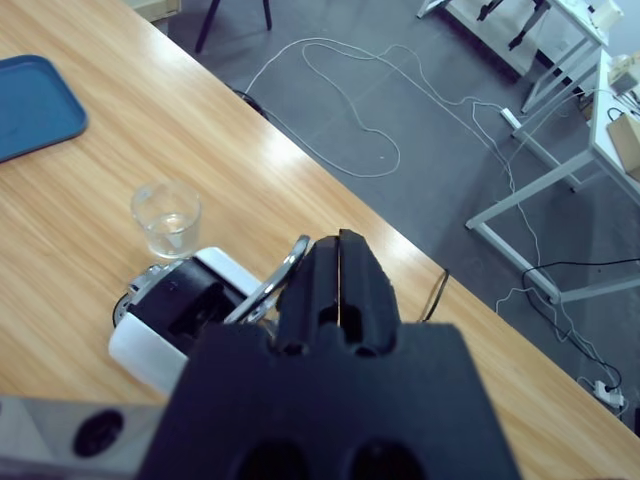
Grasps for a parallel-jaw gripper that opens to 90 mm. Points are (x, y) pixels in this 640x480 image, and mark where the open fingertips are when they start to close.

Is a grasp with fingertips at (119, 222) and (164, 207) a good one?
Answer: Yes

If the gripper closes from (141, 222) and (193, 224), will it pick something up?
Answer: No

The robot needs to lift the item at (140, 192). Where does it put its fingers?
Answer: [[126, 218], [205, 215]]

